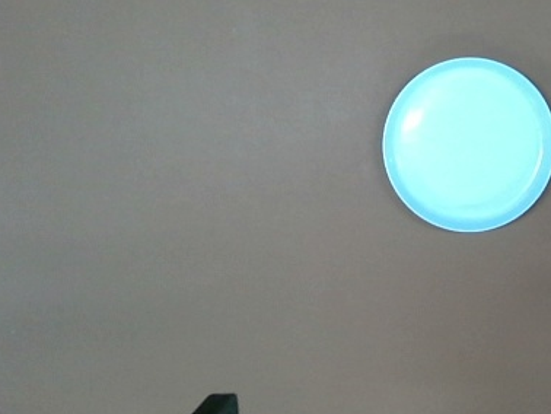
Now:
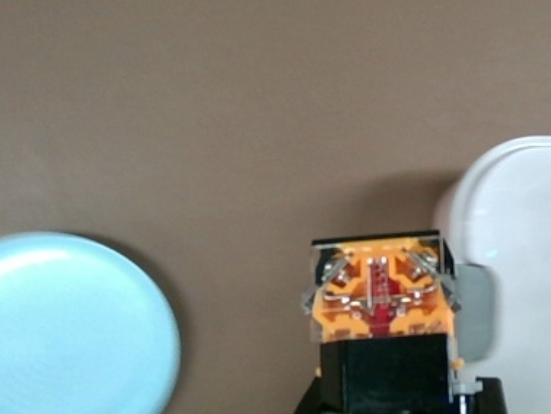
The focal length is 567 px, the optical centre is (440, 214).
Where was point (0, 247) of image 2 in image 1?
[449, 63]
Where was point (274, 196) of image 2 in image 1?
out of view
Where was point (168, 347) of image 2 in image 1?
[546, 156]
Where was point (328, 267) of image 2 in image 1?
moved
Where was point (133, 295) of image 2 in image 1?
[528, 112]
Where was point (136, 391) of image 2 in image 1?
[518, 186]
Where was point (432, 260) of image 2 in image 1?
moved
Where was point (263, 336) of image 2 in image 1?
out of view
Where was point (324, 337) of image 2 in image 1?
moved
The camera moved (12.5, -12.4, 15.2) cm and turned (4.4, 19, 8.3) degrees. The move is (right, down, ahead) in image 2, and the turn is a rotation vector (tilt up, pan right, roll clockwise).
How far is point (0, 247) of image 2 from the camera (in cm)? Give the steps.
Same point in image 1: (449, 63)
Lens distortion: small
With the camera's turn undone = (449, 63) rotated by (-4.4, -19, -8.3) degrees = (237, 116)
Disparity in x = 237 - 0 = 237 px
Pixels from centre = 237 - 440 = -203 px
Depth = (focal length * move right - pixels from centre * move ahead) / disparity = (567 * 12.5 - (-203) * 15.2) / 237 = (7087.5 - (-3085.6)) / 237 = 10173.1 / 237 = 42.9 cm
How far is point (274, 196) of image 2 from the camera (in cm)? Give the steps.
Same point in image 1: out of view, so can't triangulate
Depth by eye ≈ 48.9 cm
